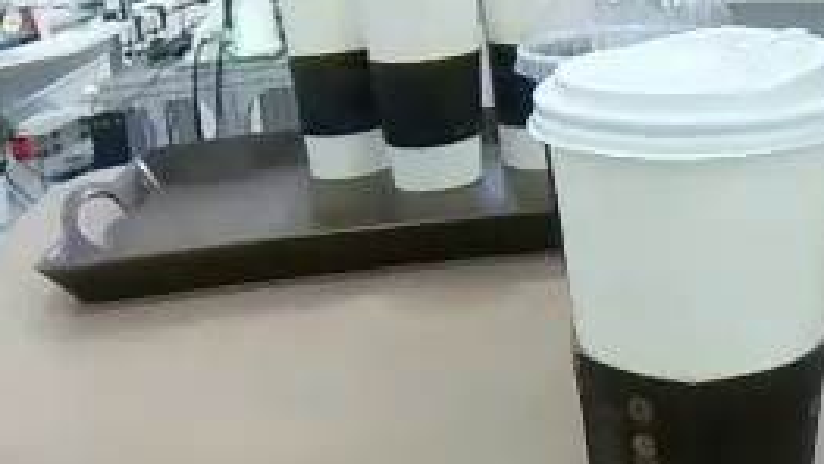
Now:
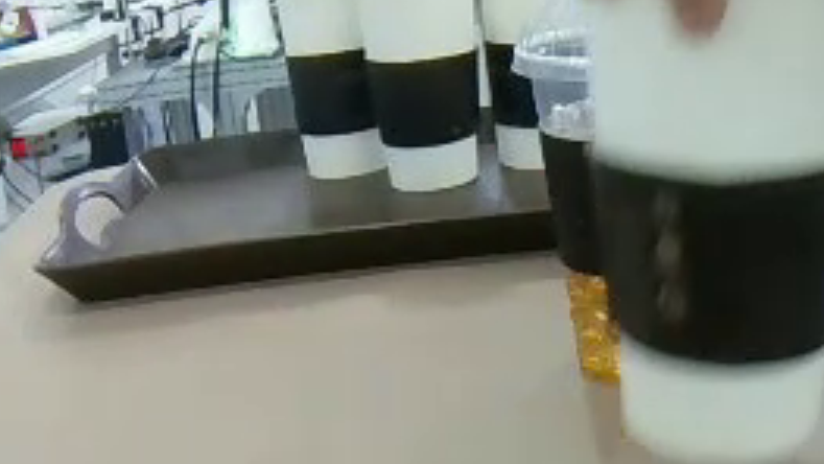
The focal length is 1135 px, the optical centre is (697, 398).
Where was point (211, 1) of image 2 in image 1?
[214, 1]
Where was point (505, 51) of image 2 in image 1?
[508, 51]
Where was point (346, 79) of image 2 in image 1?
[349, 80]
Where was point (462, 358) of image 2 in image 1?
[464, 360]
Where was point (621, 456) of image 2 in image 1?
hidden
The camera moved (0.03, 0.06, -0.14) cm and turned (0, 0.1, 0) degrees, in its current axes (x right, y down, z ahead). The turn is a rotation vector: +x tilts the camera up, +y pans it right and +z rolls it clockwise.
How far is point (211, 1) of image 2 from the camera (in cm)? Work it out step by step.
In image 1: (214, 1)
Lens distortion: too large to triangulate
Depth ≈ 241.8 cm
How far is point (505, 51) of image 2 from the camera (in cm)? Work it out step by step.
In image 1: (508, 51)
Lens distortion: too large to triangulate
Depth ≈ 74.6 cm
